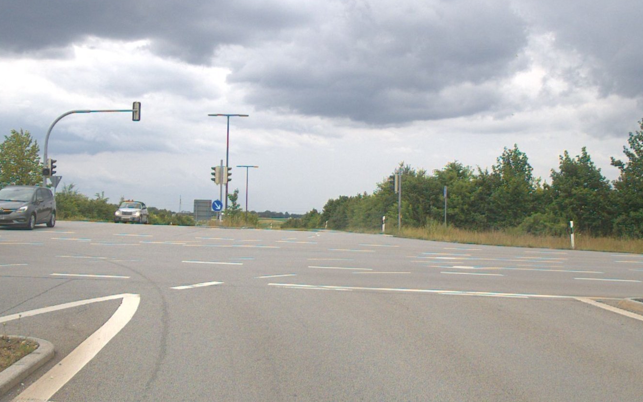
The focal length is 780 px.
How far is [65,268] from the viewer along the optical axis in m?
15.3

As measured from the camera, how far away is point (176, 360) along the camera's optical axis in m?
7.36

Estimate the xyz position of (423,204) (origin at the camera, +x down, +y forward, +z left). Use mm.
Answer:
(188, 48841, -6317)

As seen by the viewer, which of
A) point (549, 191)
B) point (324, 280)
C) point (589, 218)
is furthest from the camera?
point (549, 191)

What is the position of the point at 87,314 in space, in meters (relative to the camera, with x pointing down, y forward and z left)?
(1.37, 9.74, 2.97)

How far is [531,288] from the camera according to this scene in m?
15.0

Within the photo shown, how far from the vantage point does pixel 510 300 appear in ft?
42.4

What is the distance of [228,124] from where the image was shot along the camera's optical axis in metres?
49.0

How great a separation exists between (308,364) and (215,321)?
241 centimetres

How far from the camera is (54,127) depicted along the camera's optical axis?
43.3 m

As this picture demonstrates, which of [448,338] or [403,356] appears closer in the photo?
[403,356]

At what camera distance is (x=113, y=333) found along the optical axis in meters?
8.58

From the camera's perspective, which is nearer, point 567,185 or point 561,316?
point 561,316

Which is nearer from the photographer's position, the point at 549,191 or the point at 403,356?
the point at 403,356

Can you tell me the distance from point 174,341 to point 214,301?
10.0 ft

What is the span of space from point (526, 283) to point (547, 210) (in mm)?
31607

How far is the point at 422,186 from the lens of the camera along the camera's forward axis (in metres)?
49.2

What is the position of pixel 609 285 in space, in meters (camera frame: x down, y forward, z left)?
(1.64, 16.28, -5.89)

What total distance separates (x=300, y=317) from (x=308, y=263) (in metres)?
8.26

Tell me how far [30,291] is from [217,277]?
379 cm

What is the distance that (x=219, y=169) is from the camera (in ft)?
144

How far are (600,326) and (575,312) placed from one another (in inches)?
53.2

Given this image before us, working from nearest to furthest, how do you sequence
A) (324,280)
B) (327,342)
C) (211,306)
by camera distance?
(327,342) < (211,306) < (324,280)
